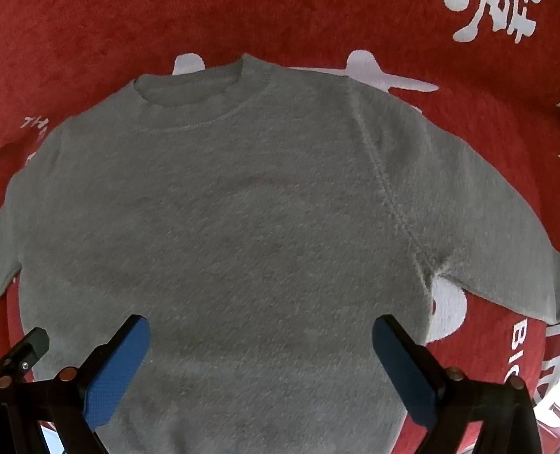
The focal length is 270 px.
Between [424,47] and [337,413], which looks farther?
[424,47]

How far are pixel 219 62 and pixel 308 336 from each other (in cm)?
27.8

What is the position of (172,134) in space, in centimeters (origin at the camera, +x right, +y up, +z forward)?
(-9.5, 8.4, 21.4)

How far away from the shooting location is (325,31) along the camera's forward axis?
0.731 ft

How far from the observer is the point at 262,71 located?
0.225 metres

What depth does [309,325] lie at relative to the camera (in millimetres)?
180

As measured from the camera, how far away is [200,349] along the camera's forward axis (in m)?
0.177

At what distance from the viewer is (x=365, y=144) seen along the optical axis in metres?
0.214

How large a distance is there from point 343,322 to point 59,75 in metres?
0.404

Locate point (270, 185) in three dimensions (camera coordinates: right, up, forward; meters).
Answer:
(-0.008, 0.032, 0.207)

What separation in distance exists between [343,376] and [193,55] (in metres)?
0.331

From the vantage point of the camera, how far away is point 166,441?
0.525ft

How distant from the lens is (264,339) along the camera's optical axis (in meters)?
0.178

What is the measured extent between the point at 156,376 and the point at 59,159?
247 millimetres

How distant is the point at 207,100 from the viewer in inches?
8.67

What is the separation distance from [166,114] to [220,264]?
0.150 meters

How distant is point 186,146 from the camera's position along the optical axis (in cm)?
21.3

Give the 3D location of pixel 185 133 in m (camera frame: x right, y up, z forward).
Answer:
(-0.082, 0.083, 0.215)

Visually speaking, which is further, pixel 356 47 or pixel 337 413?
pixel 356 47

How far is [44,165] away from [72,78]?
11.3 cm

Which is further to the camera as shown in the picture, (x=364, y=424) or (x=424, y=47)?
(x=424, y=47)
